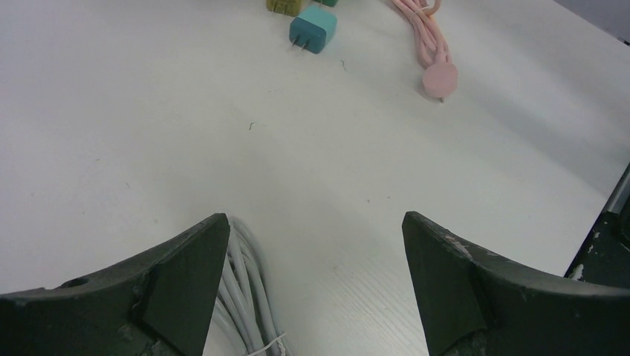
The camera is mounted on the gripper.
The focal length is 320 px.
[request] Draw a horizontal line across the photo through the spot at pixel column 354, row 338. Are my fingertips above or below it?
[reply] above
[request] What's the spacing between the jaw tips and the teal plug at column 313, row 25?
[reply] 28.2 cm
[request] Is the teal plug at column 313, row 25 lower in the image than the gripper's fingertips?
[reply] no
